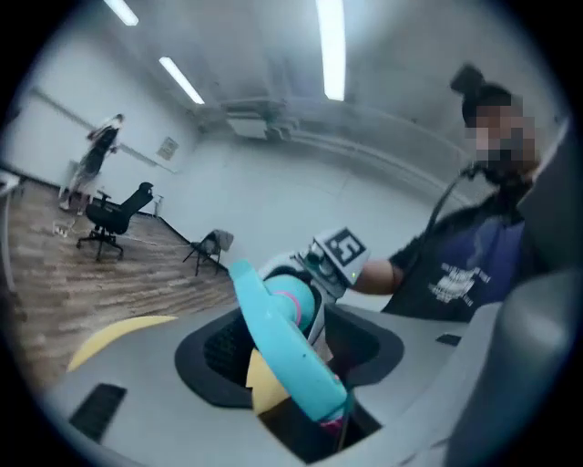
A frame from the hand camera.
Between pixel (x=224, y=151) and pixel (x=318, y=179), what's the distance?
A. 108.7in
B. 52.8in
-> A
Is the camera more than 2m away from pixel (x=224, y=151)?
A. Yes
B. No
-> A
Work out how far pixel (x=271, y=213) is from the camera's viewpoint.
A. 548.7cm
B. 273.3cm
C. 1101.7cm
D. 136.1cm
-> B
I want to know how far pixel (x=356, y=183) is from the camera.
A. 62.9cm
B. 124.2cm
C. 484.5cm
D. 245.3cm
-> D
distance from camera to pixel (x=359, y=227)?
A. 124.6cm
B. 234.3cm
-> B
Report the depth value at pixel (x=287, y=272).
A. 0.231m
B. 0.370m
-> A
